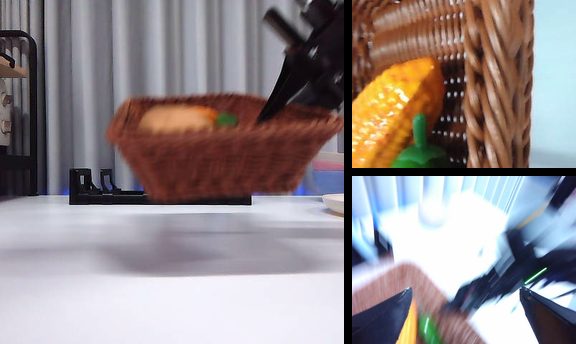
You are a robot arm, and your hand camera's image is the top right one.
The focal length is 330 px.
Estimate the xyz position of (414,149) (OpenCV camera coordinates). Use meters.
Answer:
(-0.024, 0.032, 0.163)

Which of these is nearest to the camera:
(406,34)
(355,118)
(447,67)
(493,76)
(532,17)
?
(493,76)

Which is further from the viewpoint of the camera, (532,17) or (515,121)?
(532,17)

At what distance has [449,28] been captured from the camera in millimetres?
205

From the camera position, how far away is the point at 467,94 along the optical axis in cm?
10.6

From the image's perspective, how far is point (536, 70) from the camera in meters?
0.303

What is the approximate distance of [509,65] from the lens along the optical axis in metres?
0.106

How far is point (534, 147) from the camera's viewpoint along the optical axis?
0.279 meters

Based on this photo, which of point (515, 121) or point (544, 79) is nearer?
point (515, 121)

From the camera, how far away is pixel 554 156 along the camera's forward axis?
0.264 m

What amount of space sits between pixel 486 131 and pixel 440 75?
0.282 ft

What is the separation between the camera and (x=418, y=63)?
0.594ft

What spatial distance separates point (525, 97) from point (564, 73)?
0.162m

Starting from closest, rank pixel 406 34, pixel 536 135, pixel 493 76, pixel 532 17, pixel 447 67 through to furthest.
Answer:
pixel 493 76
pixel 532 17
pixel 447 67
pixel 406 34
pixel 536 135

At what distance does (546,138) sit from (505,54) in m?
0.189

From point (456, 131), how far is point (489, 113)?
97mm

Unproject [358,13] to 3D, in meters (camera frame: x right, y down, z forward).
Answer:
(-0.074, -0.049, 0.251)

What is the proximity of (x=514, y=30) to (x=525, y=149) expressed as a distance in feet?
0.174

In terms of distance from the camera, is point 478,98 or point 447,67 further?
point 447,67

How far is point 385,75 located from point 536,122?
0.155m

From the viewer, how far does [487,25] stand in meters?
0.104

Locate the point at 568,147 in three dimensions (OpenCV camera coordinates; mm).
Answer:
(84, 51, 259)

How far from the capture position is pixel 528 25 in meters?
0.134
